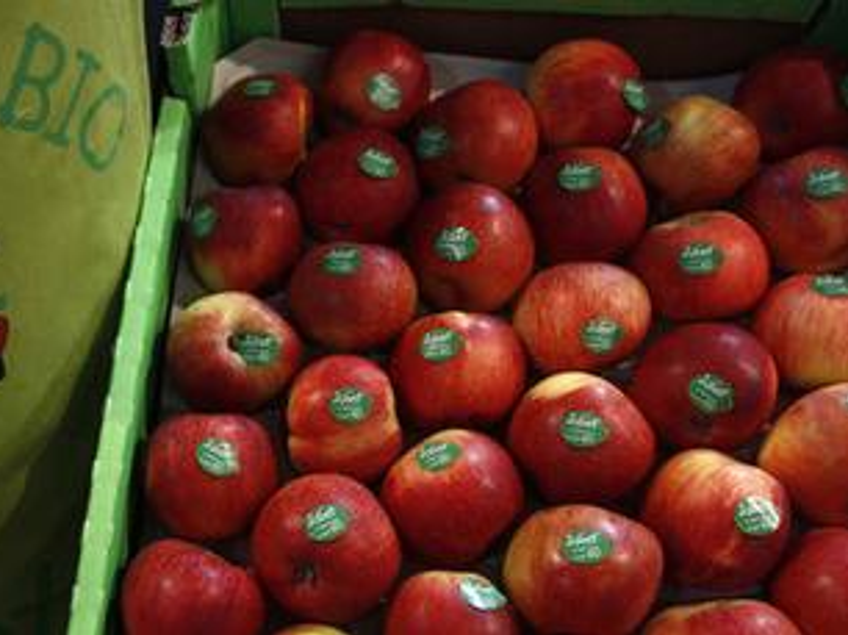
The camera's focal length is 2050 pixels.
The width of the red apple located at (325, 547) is 0.076 m.
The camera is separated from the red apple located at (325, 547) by 1.026 m.
